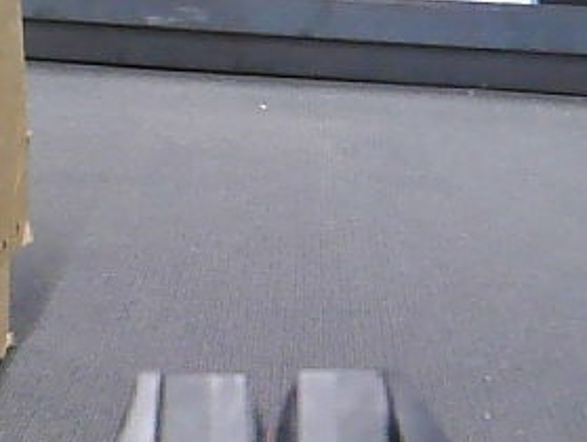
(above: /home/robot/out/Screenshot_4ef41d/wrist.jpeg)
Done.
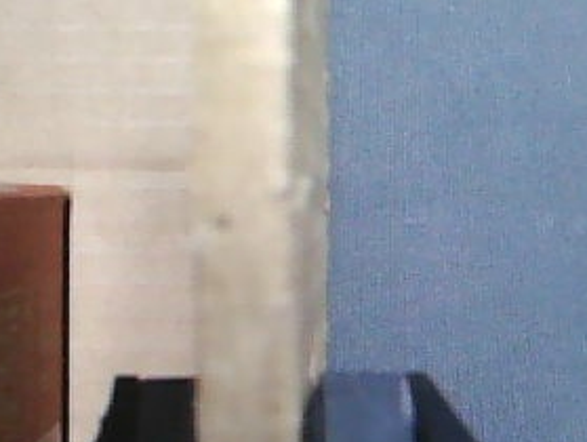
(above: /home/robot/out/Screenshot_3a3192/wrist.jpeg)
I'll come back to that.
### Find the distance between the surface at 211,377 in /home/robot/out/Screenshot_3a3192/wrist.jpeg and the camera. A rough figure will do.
78 millimeters

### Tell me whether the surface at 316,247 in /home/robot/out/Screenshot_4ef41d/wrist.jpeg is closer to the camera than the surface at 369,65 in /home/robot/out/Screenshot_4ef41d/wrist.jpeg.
Yes

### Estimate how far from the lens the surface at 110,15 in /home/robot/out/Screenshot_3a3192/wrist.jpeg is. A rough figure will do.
267 millimeters

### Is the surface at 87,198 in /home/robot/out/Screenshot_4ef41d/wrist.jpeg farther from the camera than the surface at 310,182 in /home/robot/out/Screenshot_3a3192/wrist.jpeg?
Yes

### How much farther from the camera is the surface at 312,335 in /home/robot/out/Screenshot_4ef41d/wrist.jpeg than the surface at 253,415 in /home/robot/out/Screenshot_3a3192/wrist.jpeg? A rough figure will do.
430 millimeters

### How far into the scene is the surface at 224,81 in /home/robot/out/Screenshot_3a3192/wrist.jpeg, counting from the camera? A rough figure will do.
77 millimeters

